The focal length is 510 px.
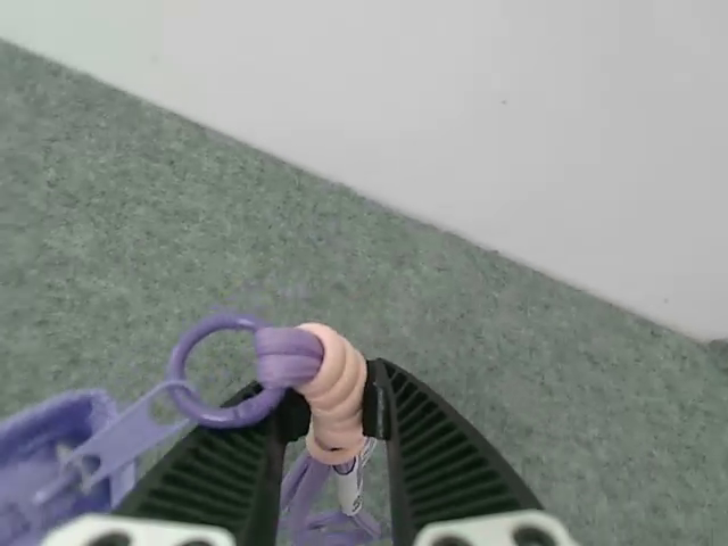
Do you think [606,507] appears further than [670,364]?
No

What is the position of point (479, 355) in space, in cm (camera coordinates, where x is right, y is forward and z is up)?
(8.0, 39.3, -6.2)

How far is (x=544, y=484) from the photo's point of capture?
35.8 centimetres

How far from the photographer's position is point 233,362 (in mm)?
324

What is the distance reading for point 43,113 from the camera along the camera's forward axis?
368 mm

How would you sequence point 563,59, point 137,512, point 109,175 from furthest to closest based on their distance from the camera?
point 109,175 → point 563,59 → point 137,512

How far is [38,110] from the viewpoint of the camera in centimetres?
36.8

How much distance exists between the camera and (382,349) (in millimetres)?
366

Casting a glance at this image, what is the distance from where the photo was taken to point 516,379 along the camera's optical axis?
39.4 centimetres

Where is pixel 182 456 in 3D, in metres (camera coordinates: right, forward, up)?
(-0.033, 0.089, -0.032)

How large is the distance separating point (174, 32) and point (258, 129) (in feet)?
0.287

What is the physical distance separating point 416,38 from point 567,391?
0.284m

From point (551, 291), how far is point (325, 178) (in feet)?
0.726

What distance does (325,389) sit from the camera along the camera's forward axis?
0.358 feet

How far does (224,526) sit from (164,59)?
38.1cm

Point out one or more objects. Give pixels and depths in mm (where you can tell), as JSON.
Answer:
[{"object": "purple ring", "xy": [217, 364]}, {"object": "peach-coloured bead", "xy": [332, 393], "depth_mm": 110}]

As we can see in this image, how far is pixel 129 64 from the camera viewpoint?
386 mm

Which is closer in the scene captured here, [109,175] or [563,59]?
[563,59]
